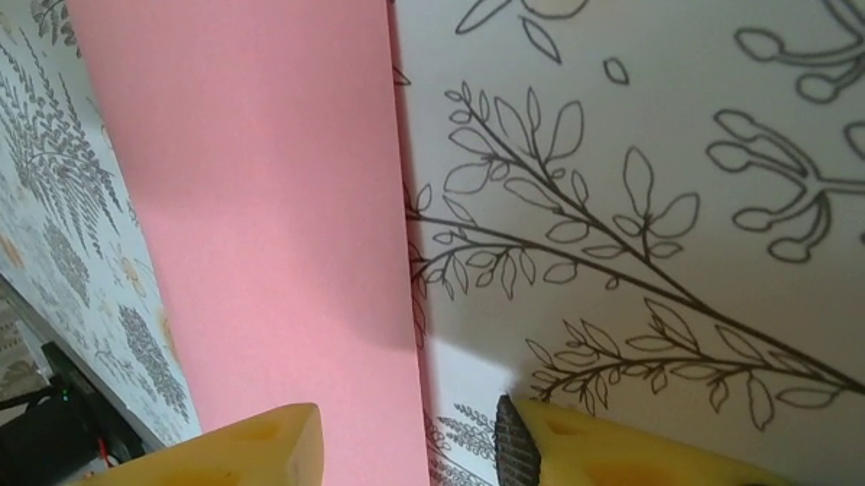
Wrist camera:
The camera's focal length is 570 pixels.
What distance separates the paper located at x=243, y=154 from the camera? In inches, please. A rough figure will do.
5
Is the paper located at x=243, y=154 left or right of the robot hand?
left
